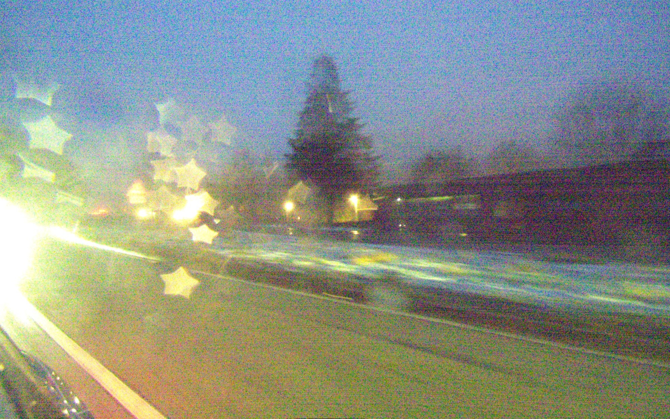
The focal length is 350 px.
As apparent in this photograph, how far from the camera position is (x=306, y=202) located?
172 ft

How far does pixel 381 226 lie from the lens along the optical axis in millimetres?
36598

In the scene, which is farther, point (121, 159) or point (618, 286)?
point (121, 159)

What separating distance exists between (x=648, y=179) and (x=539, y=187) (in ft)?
23.6

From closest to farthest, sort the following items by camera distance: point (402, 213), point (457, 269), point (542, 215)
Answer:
point (457, 269)
point (542, 215)
point (402, 213)

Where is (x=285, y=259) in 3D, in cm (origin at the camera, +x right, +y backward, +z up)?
(-143, -1134, -161)

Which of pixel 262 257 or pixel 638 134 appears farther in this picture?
pixel 638 134

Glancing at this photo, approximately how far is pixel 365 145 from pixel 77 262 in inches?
1350

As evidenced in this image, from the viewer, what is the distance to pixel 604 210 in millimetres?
20517

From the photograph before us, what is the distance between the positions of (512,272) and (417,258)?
334 cm

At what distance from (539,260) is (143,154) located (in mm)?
37642

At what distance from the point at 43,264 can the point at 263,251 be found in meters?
6.98

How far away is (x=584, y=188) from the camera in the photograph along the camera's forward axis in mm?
23413

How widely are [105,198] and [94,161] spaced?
1633mm

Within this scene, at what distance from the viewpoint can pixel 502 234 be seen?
23.9m

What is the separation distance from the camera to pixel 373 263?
10530 mm

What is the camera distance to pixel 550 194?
2520cm

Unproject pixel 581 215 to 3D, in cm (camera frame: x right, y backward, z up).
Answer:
(1710, -2362, -48)

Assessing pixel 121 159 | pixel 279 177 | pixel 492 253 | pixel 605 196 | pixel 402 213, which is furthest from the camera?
pixel 279 177

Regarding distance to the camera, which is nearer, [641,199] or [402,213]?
[641,199]

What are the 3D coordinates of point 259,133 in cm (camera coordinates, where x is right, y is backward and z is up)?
(-56, -278, 58)

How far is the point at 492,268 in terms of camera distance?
999 cm

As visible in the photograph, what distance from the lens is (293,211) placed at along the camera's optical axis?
5344 cm
